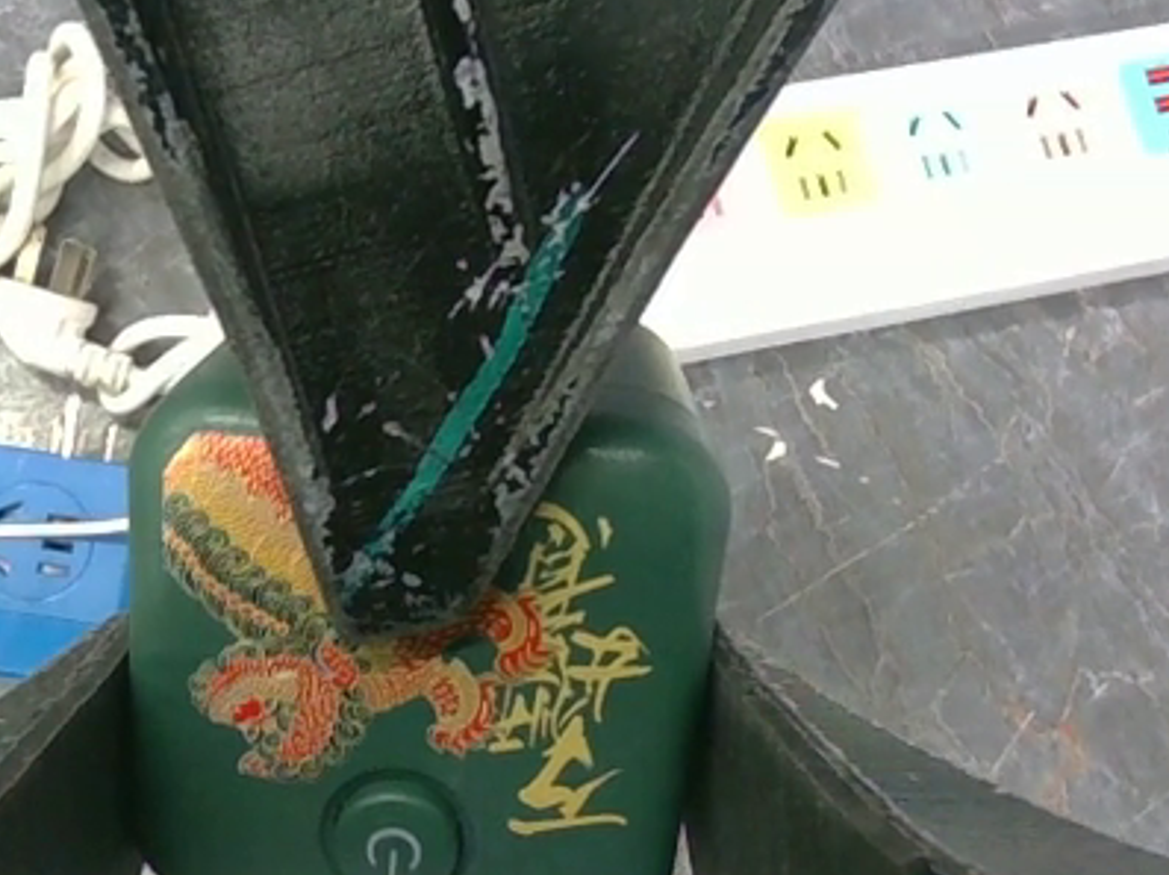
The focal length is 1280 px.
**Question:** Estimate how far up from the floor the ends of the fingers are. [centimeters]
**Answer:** 24.3

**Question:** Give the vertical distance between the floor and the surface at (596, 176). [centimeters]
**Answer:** 30.5

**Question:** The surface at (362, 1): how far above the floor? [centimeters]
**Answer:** 31.2

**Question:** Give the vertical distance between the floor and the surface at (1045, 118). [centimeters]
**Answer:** 3.0

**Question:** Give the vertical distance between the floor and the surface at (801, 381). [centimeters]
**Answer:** 0.0

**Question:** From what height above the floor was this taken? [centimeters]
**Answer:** 39.3

